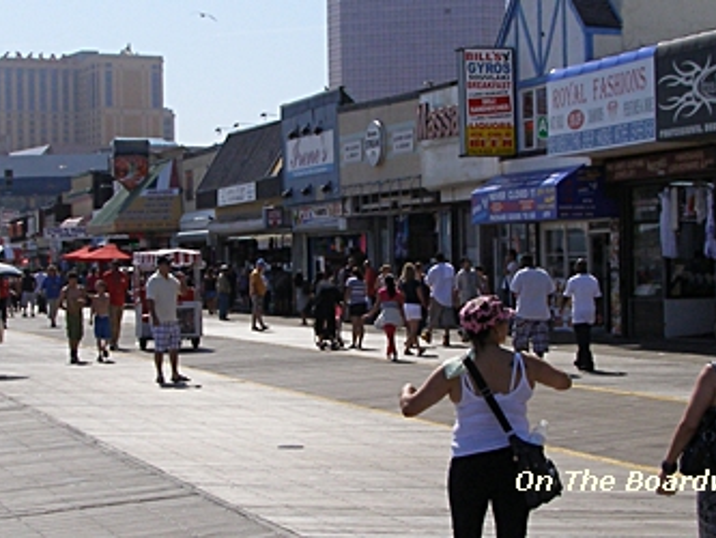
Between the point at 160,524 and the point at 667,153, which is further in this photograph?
the point at 667,153

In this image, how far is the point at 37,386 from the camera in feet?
62.3

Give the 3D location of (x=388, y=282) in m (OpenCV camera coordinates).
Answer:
(0.49, 0.23, 24.14)

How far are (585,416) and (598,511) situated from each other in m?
5.17

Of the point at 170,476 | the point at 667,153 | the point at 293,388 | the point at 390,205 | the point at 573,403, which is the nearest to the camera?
the point at 170,476

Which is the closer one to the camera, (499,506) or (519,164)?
(499,506)

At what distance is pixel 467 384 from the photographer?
6.68m

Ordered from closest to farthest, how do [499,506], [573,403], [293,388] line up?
[499,506] < [573,403] < [293,388]

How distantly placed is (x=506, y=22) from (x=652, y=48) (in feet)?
23.9

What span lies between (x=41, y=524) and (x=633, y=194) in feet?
64.2

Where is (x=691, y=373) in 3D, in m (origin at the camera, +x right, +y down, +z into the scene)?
(4.35, 1.36, 19.26)

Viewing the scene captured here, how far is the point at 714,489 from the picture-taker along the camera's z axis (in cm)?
607

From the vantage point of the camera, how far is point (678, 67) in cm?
2337

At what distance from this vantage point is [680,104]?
23.3 m

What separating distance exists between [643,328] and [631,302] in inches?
21.6

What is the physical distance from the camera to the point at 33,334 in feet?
112

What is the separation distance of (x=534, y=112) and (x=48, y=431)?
17749 millimetres

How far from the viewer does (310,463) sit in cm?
1158

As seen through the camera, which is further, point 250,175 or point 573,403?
point 250,175

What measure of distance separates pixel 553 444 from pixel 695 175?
12.6 metres

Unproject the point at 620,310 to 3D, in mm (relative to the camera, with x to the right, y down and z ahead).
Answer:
(4861, 777, 27358)

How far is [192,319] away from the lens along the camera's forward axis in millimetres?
26398

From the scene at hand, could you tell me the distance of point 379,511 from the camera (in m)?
9.45
